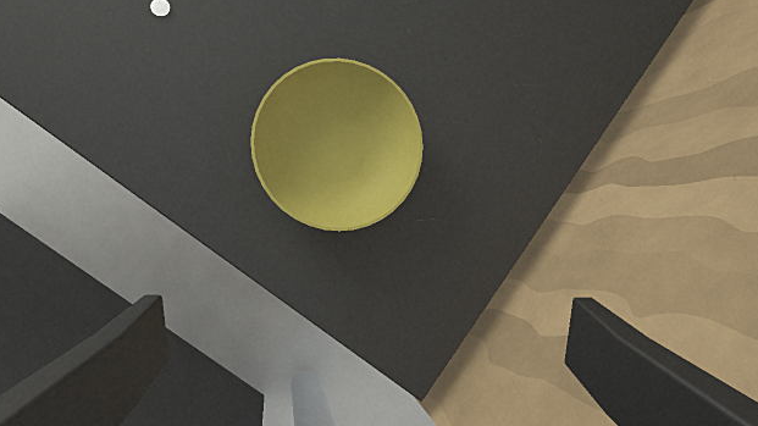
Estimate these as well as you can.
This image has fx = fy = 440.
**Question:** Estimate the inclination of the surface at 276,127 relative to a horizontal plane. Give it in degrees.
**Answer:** 43 degrees

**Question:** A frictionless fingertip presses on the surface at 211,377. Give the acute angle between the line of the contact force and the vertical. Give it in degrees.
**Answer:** 90 degrees

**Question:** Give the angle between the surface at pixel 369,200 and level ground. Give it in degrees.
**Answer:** 43 degrees

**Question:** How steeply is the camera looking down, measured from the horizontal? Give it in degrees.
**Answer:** 77 degrees

